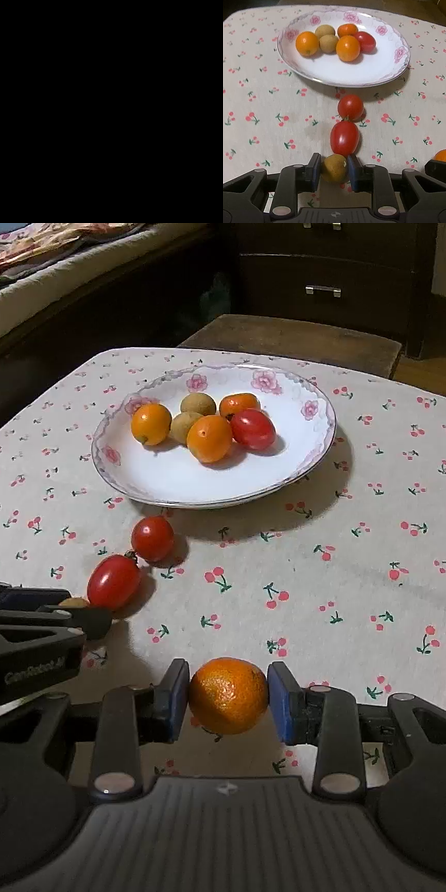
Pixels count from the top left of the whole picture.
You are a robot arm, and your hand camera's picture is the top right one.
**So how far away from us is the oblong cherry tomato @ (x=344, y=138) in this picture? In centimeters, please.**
17.0

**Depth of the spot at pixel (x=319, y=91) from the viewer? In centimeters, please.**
22.6

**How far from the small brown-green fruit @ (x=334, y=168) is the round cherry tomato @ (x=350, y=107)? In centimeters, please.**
7.1

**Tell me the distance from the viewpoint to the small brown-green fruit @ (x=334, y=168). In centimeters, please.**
14.4

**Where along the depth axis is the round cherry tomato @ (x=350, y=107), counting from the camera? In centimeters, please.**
19.1

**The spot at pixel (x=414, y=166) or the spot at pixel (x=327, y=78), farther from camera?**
spot at pixel (x=327, y=78)

